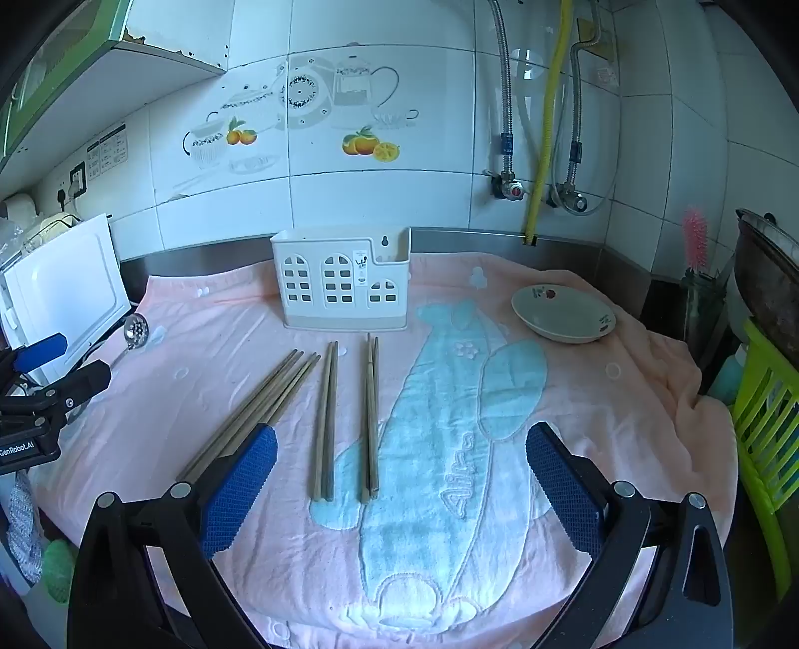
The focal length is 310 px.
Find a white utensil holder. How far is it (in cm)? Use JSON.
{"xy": [339, 278], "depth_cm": 40.9}
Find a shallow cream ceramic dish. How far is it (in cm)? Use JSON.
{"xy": [564, 314], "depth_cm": 48.3}
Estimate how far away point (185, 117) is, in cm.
37.1
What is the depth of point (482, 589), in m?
0.17
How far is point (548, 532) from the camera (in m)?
0.20
